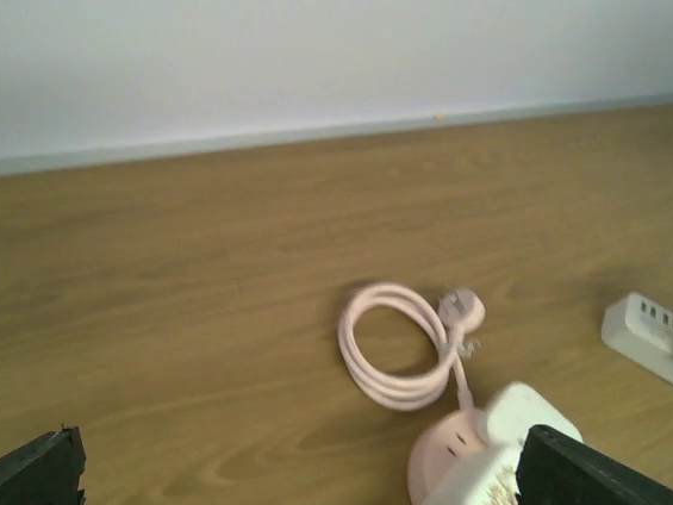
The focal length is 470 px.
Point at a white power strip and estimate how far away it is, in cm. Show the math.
Location: (639, 328)
Edges: (634, 360), (664, 309)
Size in the image = √((664 - 634)² + (360 - 309)²) = 59 px
Actual size ≈ 5.7 cm
Distance = focal length · actual size / size in the image = 470 · 5.7 / 59 = 45.4 cm
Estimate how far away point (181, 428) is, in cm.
32.2
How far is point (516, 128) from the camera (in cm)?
58.8
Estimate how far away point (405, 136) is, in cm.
53.3
